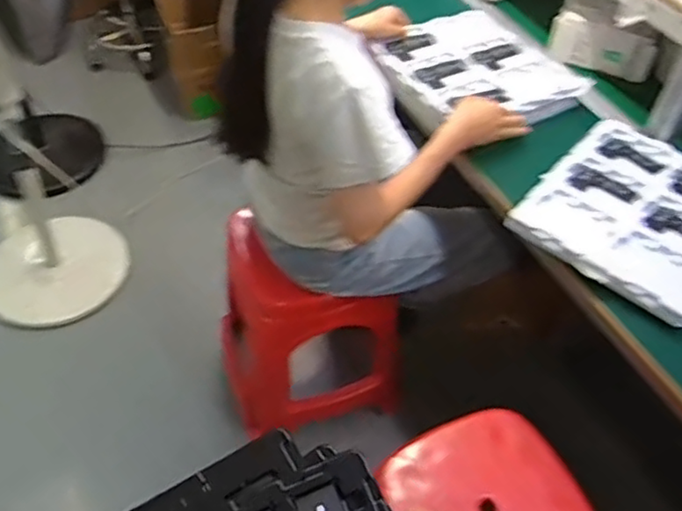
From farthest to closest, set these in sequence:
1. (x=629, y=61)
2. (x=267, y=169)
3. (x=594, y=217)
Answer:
1. (x=629, y=61)
2. (x=267, y=169)
3. (x=594, y=217)

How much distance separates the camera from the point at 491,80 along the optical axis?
3.799ft

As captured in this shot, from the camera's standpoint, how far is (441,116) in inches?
44.17

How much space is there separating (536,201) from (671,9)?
395 mm

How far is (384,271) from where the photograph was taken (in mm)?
1182

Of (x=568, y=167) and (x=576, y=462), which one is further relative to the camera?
(x=576, y=462)

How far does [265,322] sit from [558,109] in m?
0.677

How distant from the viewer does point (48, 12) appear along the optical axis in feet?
3.792

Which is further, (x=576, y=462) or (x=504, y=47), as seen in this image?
(x=576, y=462)

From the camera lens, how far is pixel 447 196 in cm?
131.3

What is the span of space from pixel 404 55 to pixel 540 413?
3.125 feet

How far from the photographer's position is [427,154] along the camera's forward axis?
3.469ft

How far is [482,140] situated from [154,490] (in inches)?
43.77

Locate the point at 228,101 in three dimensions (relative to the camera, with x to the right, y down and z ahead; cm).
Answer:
(-17.6, -24.1, 103.2)

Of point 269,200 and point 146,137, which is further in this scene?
point 146,137

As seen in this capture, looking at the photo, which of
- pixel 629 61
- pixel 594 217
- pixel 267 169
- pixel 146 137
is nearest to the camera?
pixel 594 217

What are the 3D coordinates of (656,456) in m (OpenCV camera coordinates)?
(0.751, 0.477, 1.543)

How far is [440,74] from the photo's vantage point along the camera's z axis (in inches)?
47.02

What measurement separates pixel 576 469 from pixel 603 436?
0.378 ft

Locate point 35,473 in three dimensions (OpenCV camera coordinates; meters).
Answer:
(-0.695, 0.498, 1.513)

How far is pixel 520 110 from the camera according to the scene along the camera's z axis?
3.744 ft

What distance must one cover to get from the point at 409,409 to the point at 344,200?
73.5 cm

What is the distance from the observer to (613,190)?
1012mm
